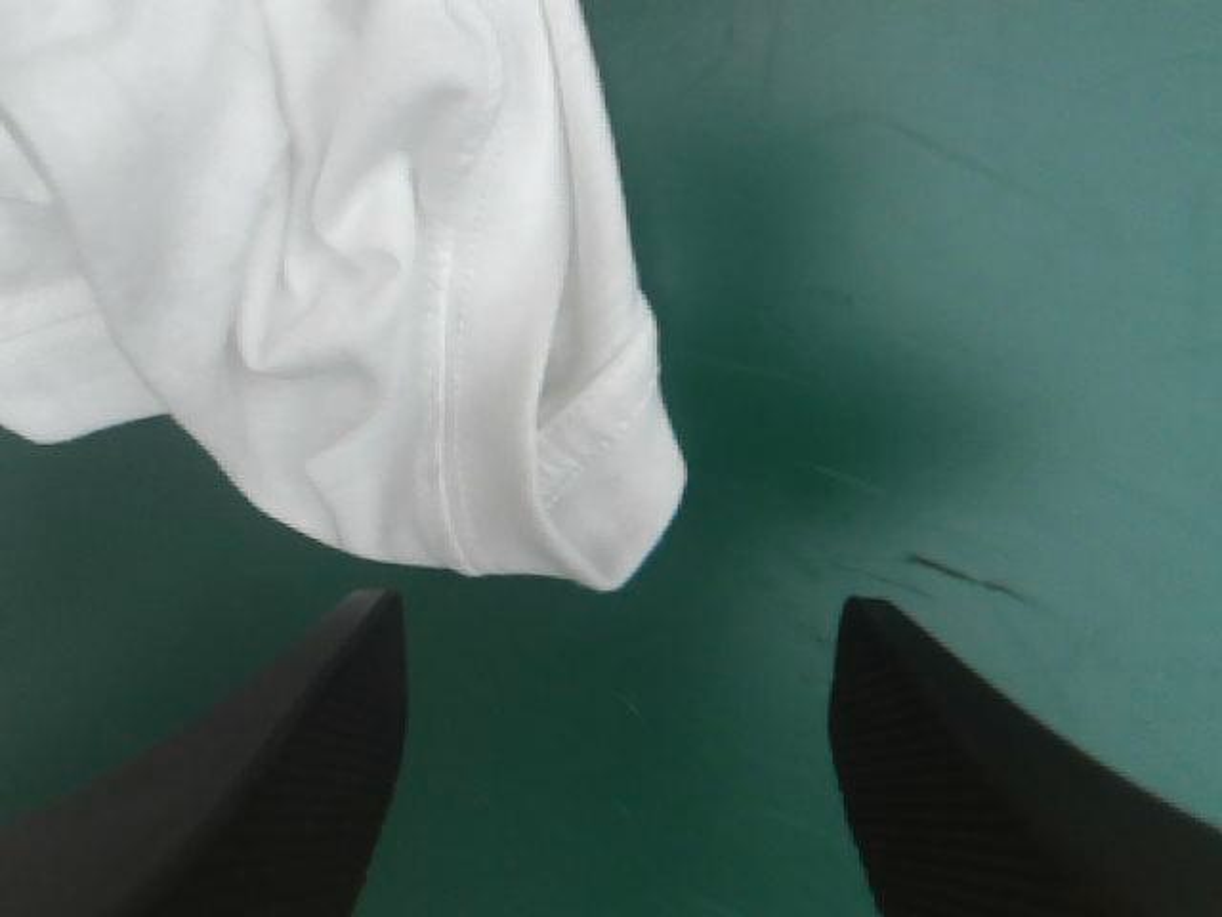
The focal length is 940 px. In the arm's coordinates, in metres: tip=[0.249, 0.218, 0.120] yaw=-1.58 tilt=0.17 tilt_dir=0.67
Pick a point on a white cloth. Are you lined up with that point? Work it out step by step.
White cloth: pixel (319, 230)
Spot straight below the gripper: (636, 575)
Error right in the image ≈ -0.044 m
Error up in the image ≈ 0.054 m
Image right, in the arm's axes = (cos(yaw), sin(yaw)) = (cos(-1.58), sin(-1.58)) = (-0.009, -1.000)
Image up, in the arm's axes = (-sin(yaw), cos(yaw)) = (1.000, -0.009)
Move = error right × image right + error up × image up = -0.044 × (-0.009, -1.000) + 0.054 × (1.000, -0.009) = (0.054, 0.044) m
Goal = tip + move = (0.249, 0.218) + (0.054, 0.044) = (0.303, 0.262) m
Length of the move = √(0.054² + 0.044²) = 0.070 m
Lined up (within 0.02 m)? 0.070 ≥ 0.02, so no
